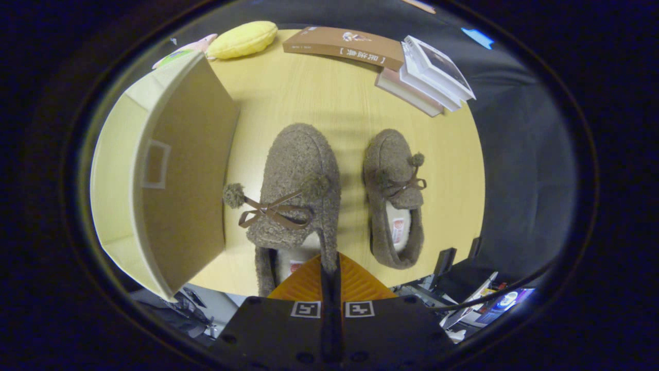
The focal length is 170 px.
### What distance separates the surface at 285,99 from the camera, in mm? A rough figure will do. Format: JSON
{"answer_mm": 241}

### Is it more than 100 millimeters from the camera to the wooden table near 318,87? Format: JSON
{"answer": true}

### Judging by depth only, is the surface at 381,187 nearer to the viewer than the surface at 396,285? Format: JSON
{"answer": true}

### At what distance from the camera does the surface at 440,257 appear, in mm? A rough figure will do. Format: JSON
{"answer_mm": 315}

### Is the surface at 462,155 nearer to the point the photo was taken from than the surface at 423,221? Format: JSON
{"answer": false}

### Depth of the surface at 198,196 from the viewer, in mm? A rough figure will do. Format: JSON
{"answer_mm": 139}

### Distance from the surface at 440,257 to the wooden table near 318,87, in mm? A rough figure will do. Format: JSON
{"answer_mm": 493}

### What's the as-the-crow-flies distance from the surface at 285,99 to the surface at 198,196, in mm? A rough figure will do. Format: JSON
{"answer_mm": 223}

